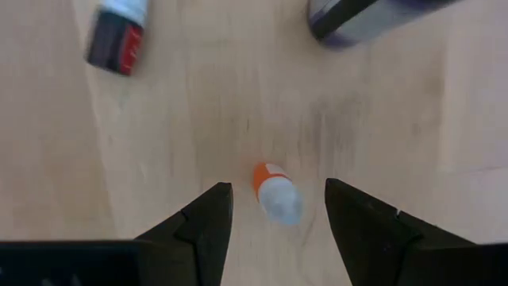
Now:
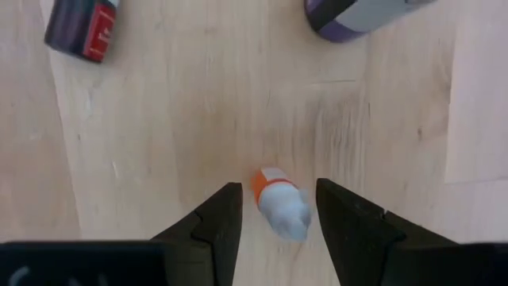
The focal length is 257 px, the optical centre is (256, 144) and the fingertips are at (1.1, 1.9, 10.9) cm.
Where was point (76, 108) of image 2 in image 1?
[108, 114]
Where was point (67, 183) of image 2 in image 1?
[102, 180]
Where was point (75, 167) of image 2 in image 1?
[107, 166]
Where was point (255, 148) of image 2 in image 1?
[264, 146]
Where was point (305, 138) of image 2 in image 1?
[309, 136]
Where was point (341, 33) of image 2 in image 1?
[343, 42]
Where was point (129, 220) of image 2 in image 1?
[152, 212]
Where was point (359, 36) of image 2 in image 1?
[358, 44]
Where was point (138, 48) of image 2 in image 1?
[161, 61]
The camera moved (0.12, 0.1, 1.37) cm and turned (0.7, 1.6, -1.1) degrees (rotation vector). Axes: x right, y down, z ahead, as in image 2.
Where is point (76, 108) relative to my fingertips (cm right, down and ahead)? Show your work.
Match in image 1: (108, 114)
Lens distortion: small
Corrected for the turn = (108, 114) rotated by (-0.7, -1.6, 1.1) degrees = (99, 114)
Parallax in x = 99 − 76 = 23 px
Pixels from centre = 99 − 256 = -157 px
Depth = (focal length × move right − pixels from centre × move ahead) / parallax = (257 × 0.12 − (-157) × 1.37) / 23 = (30.84 − (-215.09)) / 23 = 245.93 / 23 = 10.7 cm
Right of the camera = (x − centre x) × depth / focal length = (76 − 256) × 10.7 / 257 = -7.5 cm
Down from the camera = (y − centre y) × depth / focal length = (108 − 144) × 10.7 / 257 = -1.5 cm
Offset = (right, down, depth) − fingertips = (-7.5, -1.5, 10.7) − (1.1, 1.9, 10.9) = (-8.6, -3.4, -0.2) cm
Would the fingertips close on that exact spot? no
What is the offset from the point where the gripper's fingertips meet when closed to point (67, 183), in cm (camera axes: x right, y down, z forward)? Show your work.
Match in image 1: (102, 180)
Lens distortion: small
Corrected for the turn = (102, 180) rotated by (-0.7, -1.6, 1.1) degrees = (91, 181)
Parallax in x = 91 − 67 = 24 px
Pixels from centre = 91 − 256 = -165 px
Depth = (focal length × move right − pixels from centre × move ahead) / parallax = (257 × 0.12 − (-165) × 1.37) / 24 = (30.84 − (-226.05)) / 24 = 256.89 / 24 = 10.7 cm
Right of the camera = (x − centre x) × depth / focal length = (67 − 256) × 10.7 / 257 = -7.9 cm
Down from the camera = (y − centre y) × depth / focal length = (183 − 144) × 10.7 / 257 = 1.6 cm
Offset = (right, down, depth) − fingertips = (-7.9, 1.6, 10.7) − (1.1, 1.9, 10.9) = (-9.0, -0.3, -0.2) cm
Would the fingertips close on that exact spot? no
